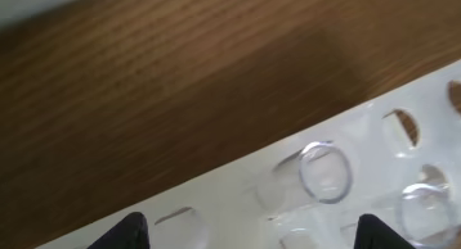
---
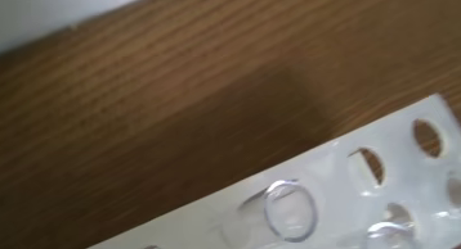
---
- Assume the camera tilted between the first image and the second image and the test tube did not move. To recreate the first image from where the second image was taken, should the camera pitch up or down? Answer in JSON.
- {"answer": "down"}
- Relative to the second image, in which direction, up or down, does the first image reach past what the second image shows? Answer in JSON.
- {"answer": "down"}
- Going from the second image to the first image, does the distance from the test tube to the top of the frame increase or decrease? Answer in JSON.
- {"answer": "decrease"}
